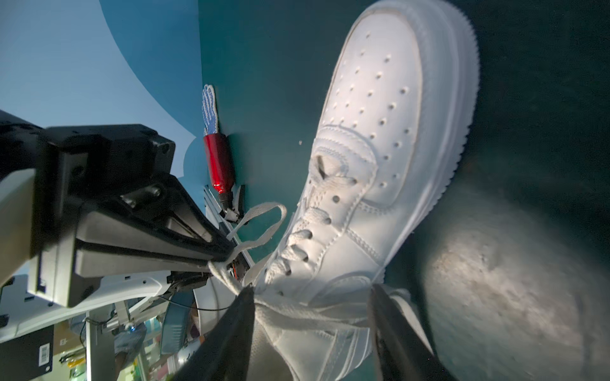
Input: Is the red bottle too big across to fit between gripper fingers set to 2 centimetres? True or false?
Output: true
Input: Is the shoe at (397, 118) to the right of the red bottle or to the left of it, in the image?
Output: right
Input: Does the shoe have to move farther from or closer to the camera to get to the red bottle?
Output: farther
